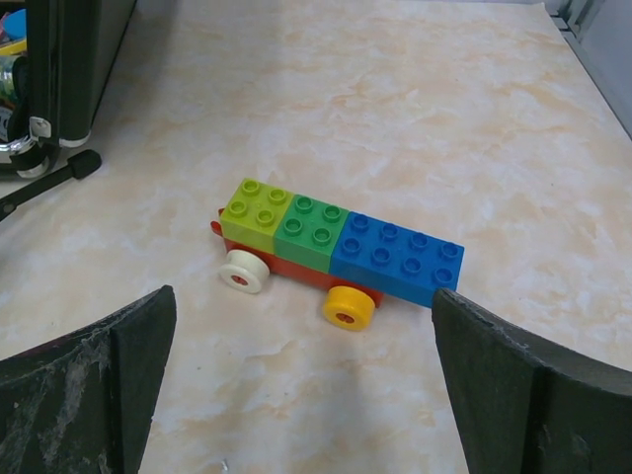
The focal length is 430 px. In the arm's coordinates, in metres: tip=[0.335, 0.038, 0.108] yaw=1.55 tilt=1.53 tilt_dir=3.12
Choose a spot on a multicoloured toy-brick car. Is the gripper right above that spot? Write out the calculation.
Multicoloured toy-brick car: at (342, 247)
Going straight down, the gripper lands at: (301, 390)
Gap right in the picture ≈ 0.019 m
Gap up in the picture ≈ 0.055 m
Picture right, in the arm's axes = (cos(yaw), sin(yaw)) = (cos(1.55), sin(1.55)) = (0.021, 1.000)
Picture up, in the arm's axes = (-sin(yaw), cos(yaw)) = (-1.000, 0.021)
Move = gap right × picture right + gap up × picture up = 0.019 × (0.021, 1.000) + 0.055 × (-1.000, 0.021) = (-0.055, 0.020) m
New position = tip + move = (0.335, 0.038) + (-0.055, 0.020) = (0.280, 0.058) m
Distance to move = √((-0.055)² + 0.020²) = 0.059 m
Lined up (within 0.02 m)? 0.059 ≥ 0.02, so no
